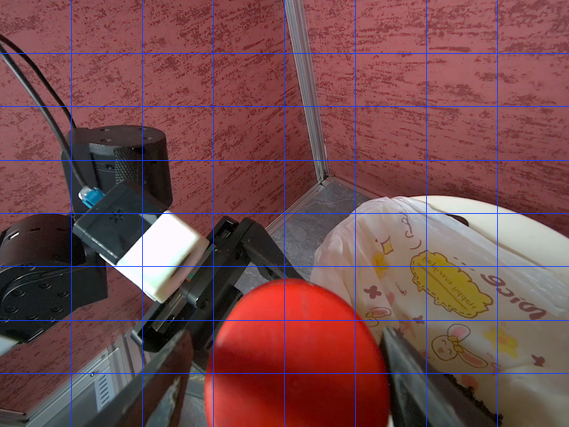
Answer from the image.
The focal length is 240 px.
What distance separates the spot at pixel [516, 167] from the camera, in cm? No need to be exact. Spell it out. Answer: Forty-four centimetres
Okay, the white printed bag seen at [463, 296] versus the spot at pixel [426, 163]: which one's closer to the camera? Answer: The white printed bag seen at [463, 296]
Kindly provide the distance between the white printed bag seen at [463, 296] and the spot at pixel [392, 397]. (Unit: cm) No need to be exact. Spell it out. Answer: Thirty-two centimetres
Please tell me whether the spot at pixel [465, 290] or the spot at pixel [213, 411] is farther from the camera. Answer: The spot at pixel [465, 290]
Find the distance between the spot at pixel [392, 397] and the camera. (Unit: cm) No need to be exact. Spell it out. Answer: Nine centimetres
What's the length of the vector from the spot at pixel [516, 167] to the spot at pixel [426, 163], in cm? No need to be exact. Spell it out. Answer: Sixteen centimetres
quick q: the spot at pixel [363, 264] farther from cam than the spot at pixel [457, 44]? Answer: No
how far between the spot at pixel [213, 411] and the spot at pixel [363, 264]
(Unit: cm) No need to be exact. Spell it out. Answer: Twenty-seven centimetres
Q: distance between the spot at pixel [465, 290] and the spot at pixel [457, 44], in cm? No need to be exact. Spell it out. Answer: Thirty-seven centimetres
